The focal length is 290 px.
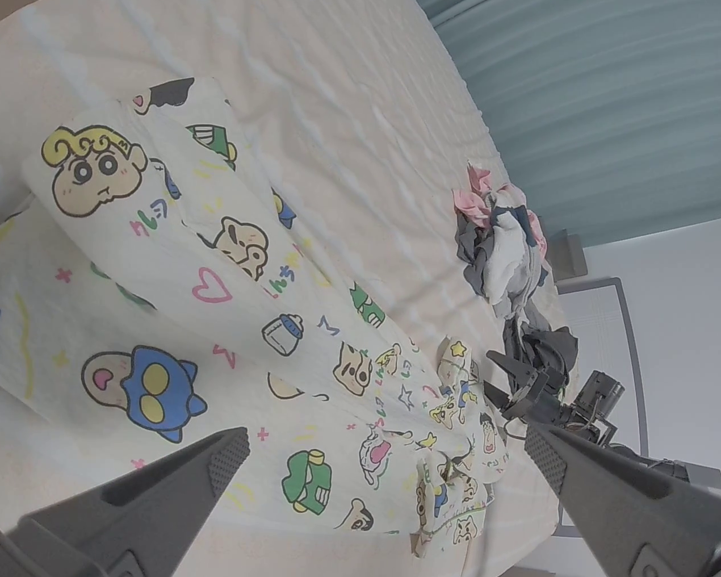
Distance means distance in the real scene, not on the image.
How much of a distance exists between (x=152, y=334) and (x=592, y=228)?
89.46 inches

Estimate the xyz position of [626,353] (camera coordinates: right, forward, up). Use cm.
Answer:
(143.8, 120.8, -36.3)

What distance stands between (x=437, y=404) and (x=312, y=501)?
17.4cm

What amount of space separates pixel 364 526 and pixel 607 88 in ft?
5.529

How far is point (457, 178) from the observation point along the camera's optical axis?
0.575m

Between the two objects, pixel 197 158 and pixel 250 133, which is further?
pixel 250 133

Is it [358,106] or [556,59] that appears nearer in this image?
[358,106]

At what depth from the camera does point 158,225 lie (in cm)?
13.4

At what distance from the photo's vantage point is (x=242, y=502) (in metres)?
0.146

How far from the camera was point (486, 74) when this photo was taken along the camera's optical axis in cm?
105.3

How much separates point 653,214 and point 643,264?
13.27 inches

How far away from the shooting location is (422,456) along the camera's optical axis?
0.276 meters

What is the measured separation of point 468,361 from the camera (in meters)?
0.370

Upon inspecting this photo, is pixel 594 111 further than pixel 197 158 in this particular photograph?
Yes

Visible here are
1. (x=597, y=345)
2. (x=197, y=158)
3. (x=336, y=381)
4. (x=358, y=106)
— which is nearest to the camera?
(x=197, y=158)

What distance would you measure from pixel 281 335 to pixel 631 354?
6.060 feet

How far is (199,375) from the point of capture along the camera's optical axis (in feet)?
0.452

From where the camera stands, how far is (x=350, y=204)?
293mm

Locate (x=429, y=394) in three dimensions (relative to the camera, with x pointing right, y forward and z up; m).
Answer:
(0.072, 0.299, -0.114)

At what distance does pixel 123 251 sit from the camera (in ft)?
0.383

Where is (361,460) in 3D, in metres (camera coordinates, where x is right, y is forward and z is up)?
(-0.001, 0.228, -0.146)

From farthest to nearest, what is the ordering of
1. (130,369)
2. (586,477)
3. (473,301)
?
(473,301) > (130,369) > (586,477)

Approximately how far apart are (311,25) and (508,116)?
128.2 cm
